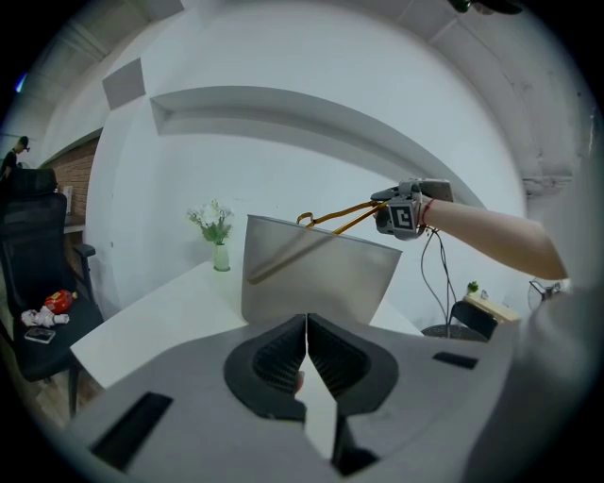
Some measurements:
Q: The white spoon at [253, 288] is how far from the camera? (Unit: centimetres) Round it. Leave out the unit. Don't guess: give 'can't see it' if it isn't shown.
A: can't see it
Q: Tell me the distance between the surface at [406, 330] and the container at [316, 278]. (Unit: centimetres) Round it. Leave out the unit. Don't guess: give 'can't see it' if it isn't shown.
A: 37
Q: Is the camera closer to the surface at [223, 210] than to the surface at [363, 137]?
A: Yep.
